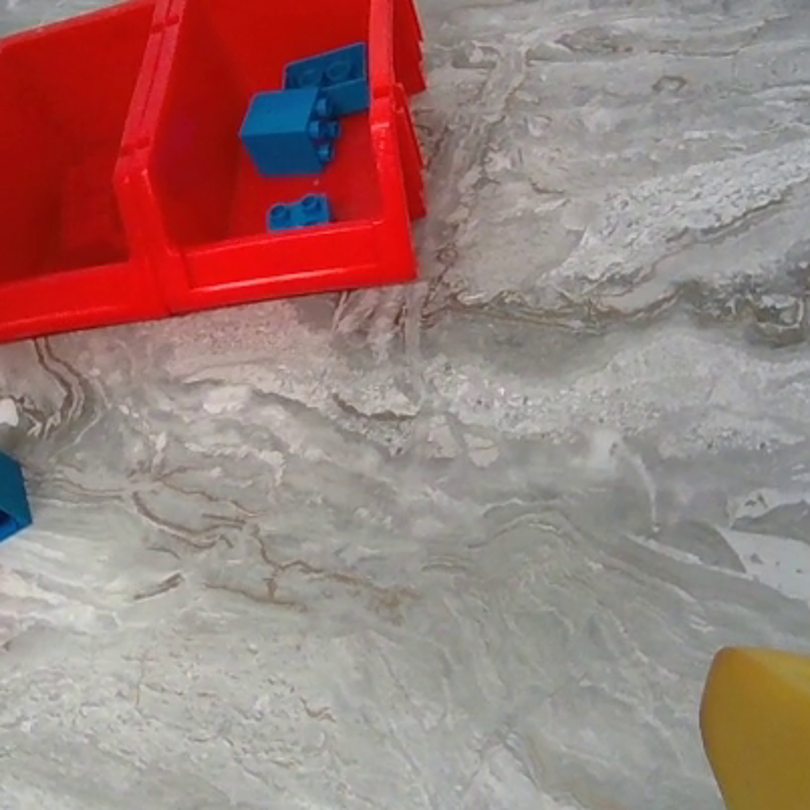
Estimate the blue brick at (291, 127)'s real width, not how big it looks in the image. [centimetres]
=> That'd be about 5.1 centimetres.
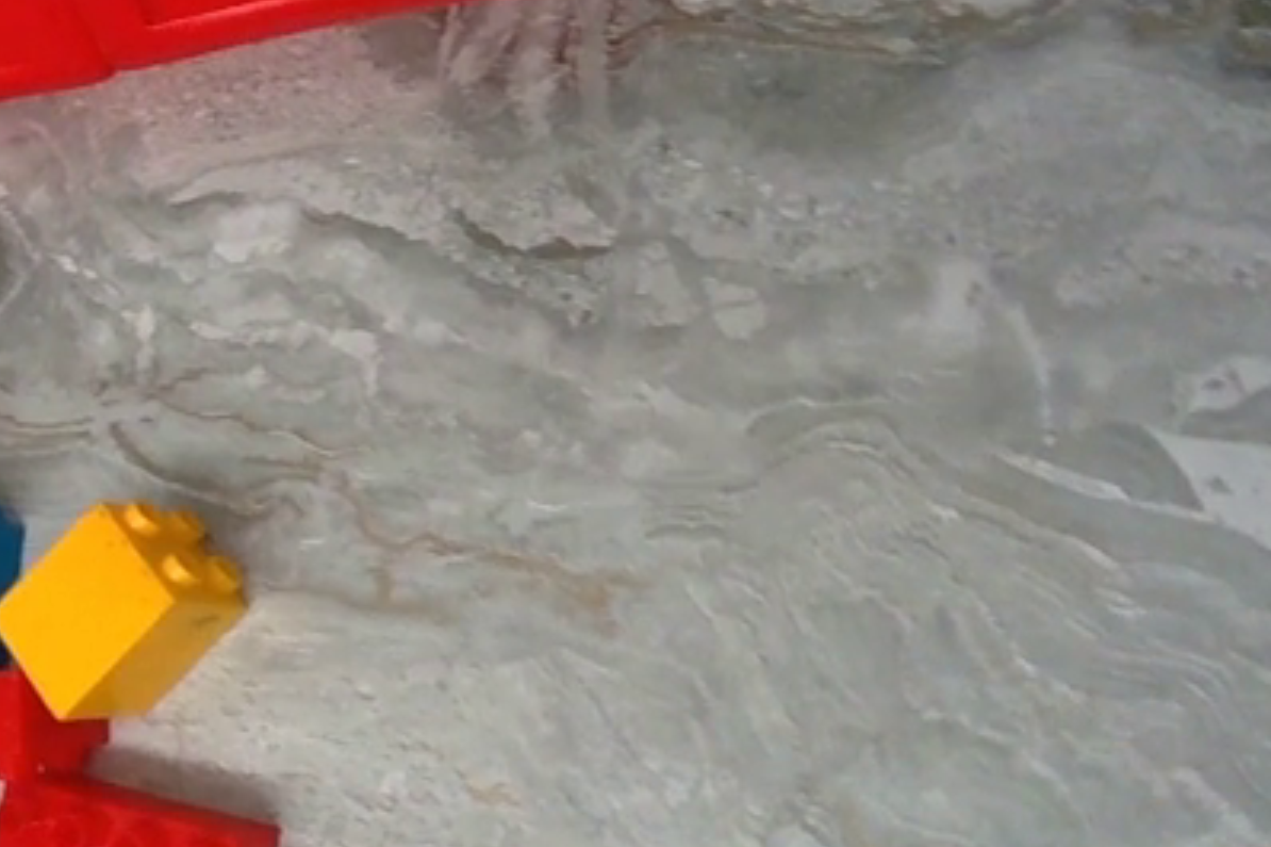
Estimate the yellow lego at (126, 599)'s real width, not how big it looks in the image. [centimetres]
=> That'd be about 5.0 centimetres.
